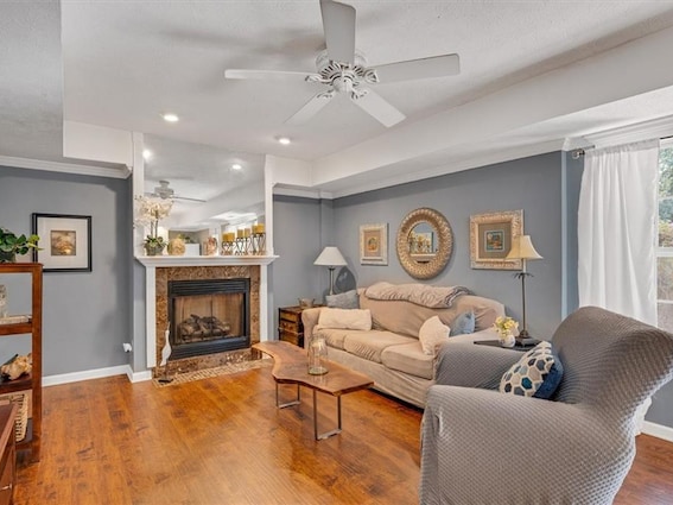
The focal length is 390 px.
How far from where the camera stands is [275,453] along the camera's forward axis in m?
2.59

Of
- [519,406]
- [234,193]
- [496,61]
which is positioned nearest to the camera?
[519,406]

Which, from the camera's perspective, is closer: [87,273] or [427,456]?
[427,456]

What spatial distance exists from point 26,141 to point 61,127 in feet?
2.06

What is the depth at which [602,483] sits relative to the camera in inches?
56.8

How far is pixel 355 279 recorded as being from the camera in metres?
5.52

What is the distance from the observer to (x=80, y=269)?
4.17m

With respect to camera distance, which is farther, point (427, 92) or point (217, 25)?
point (427, 92)

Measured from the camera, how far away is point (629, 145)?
285cm

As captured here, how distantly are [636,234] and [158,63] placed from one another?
3586 mm

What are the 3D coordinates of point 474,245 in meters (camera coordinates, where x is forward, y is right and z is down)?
(3.88, 1.40, -0.07)

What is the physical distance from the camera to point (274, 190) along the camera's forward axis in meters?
5.44

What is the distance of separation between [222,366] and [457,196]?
332 centimetres

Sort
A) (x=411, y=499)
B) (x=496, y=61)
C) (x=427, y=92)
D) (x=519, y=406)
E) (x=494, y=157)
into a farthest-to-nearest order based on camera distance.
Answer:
(x=494, y=157)
(x=427, y=92)
(x=496, y=61)
(x=411, y=499)
(x=519, y=406)

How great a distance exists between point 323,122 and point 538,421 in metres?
3.10

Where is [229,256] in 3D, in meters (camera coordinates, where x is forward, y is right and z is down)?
(4.62, -1.27, 0.04)

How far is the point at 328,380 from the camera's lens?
2688 mm

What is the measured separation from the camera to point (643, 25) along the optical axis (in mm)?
2142

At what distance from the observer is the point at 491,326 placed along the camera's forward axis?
3.48 m

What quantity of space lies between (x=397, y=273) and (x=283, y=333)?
69.6 inches

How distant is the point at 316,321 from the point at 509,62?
3228 millimetres

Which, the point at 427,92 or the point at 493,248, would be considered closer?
the point at 427,92

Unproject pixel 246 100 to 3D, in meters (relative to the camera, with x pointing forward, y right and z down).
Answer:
(3.19, -0.74, -1.25)
